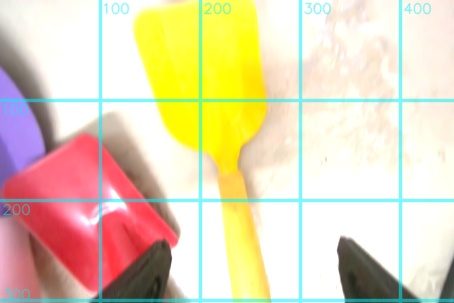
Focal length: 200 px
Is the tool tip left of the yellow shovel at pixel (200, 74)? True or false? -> false
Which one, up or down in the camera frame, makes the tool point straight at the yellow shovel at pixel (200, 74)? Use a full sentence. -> The gripper, to aim squarely at the yellow shovel at pixel (200, 74), must move in the image up.
